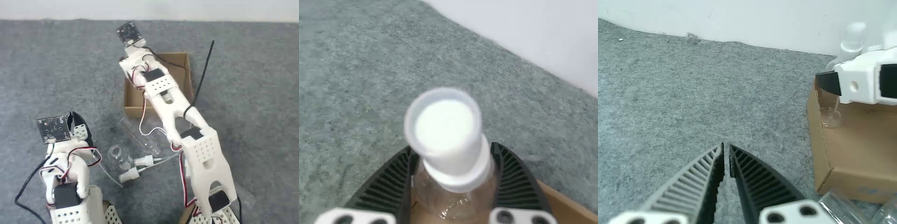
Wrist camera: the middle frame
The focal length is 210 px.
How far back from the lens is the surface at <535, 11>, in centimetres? It's about 24.5 cm away.
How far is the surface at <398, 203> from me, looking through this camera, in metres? Maybe 0.090 m.
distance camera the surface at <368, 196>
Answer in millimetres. Approximately 87 mm.
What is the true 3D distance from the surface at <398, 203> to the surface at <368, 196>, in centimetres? Estimated: 1.2 cm.
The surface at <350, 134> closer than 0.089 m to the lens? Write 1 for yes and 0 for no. 0
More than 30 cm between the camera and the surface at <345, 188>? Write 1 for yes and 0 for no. 0
